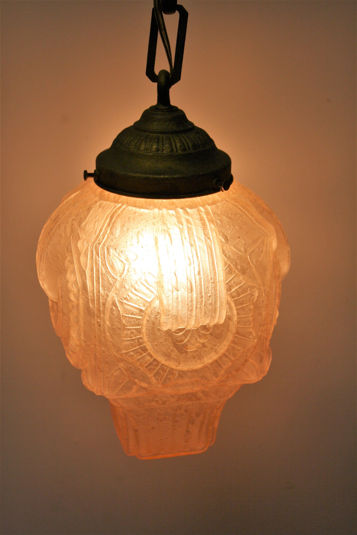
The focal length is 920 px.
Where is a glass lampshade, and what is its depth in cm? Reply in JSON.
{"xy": [165, 305], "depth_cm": 64.1}
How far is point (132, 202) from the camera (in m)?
0.664
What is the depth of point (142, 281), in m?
0.646
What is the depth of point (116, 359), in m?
0.669
